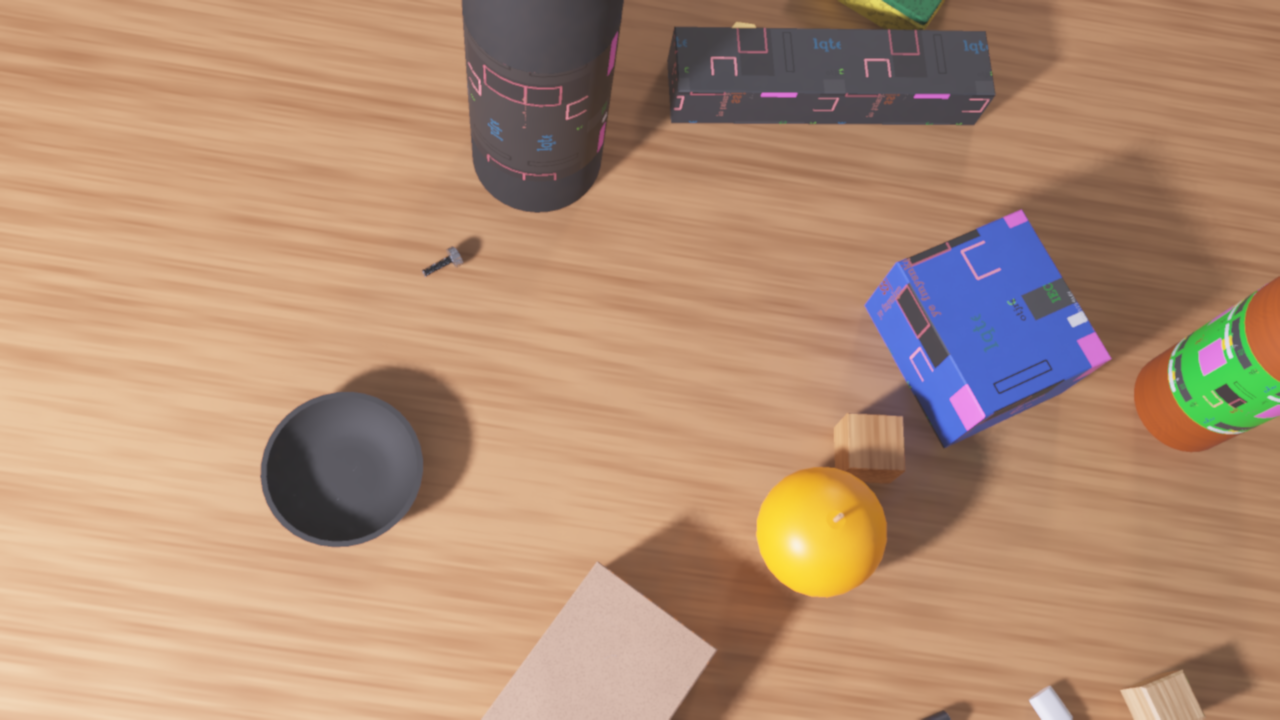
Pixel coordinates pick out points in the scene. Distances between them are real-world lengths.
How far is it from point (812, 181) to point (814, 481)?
0.671 ft

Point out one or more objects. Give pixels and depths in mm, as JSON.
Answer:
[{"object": "block", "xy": [870, 447], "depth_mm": 656}]

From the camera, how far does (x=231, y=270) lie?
68.5 centimetres

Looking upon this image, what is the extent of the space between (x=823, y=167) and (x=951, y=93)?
0.085 metres

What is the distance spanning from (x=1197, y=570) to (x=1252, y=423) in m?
0.091

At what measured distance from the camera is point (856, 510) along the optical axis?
0.614 m

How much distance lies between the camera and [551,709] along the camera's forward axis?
588 mm

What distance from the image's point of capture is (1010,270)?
65.9cm

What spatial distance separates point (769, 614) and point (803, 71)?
0.310 metres

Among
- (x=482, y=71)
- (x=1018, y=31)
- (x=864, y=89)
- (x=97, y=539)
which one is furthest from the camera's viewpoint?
(x=1018, y=31)

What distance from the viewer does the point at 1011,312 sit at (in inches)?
25.62

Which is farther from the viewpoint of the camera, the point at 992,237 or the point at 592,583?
the point at 992,237

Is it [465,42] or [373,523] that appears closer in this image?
[465,42]

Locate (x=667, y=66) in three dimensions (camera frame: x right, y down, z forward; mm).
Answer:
(17, -179, 753)

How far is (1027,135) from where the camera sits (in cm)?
76.2

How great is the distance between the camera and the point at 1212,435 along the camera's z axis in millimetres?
673

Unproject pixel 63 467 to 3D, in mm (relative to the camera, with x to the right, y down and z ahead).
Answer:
(-299, 56, 642)

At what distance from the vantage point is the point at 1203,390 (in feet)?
2.119
